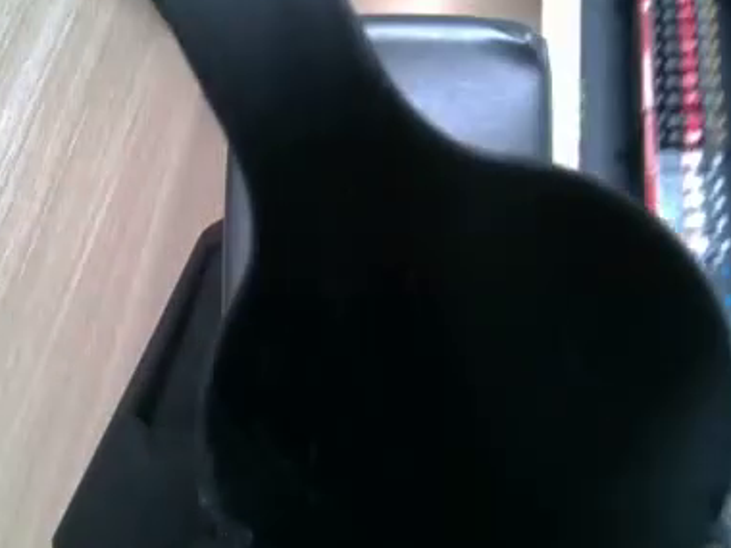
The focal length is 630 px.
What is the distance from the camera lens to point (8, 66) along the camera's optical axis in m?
0.26

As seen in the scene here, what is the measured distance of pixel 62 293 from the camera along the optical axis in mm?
306

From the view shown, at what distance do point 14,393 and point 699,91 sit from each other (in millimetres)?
717

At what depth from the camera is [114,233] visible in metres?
0.35

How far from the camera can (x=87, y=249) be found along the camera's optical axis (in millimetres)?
323

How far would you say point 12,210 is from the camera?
0.880 feet

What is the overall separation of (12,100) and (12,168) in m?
0.03

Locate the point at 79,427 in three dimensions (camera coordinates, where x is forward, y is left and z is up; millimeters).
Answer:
(326, 155, -84)

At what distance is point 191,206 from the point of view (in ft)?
1.42

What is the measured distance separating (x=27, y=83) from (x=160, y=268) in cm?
15.3

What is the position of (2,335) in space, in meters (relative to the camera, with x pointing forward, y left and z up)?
(0.267, 0.164, -0.028)

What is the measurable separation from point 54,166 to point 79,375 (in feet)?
0.37

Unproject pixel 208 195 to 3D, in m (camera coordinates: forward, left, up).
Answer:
(0.457, 0.117, 0.059)

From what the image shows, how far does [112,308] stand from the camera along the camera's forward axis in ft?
1.14

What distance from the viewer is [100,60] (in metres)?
0.32

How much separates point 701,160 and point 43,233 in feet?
2.10

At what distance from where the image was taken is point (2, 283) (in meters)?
0.27

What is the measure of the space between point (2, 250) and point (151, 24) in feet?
0.59
